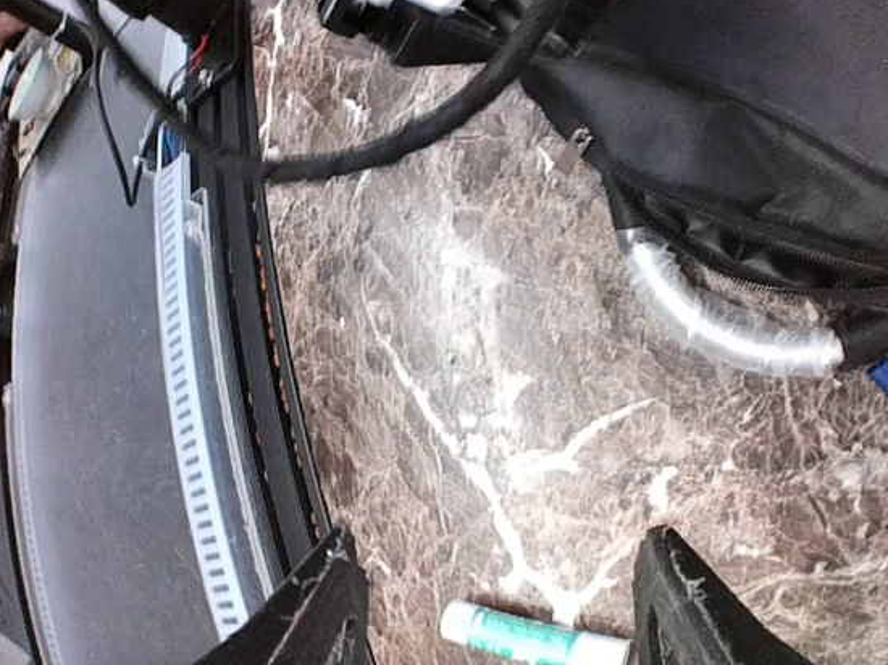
Scanning the photo from its left edge to its right, does the centre come before or after the handle at (707, 318)? Answer: before
Which way, left or right, should a helper shove the handle at (707, 318), as seen by the camera, so the gap between it and the gripper grows? Answer: right
